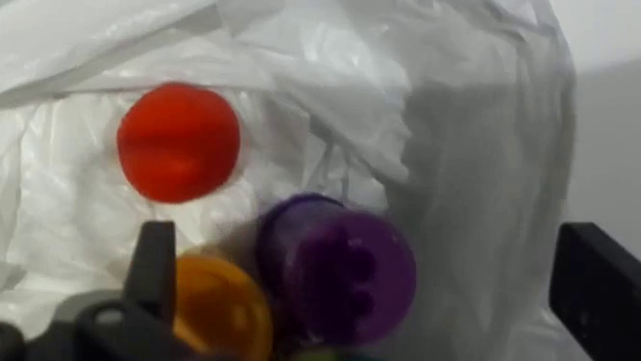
### How far is the spot at (321,46) away from the spot at (76,147), in m? Number only.
0.103

### From this vantage point, how far off is the spot at (136,72), in m? Number only.
0.247

### please estimate depth for the spot at (321,46)
Measure in m. Number only.
0.269

### Give me the depth of the spot at (480,323). Measure in m. Number only.
0.280

### Check: the spot at (214,244) nearer than 0.2m to camera? Yes or no?
No

### What distance is the spot at (76,147) from the camera at, in m? Number only.
0.265

### What's the distance to the spot at (317,70) from the camera position, in m? Number only.
0.269

### How far away from the viewer does the spot at (446,347) sit, in m? Number only.
0.296

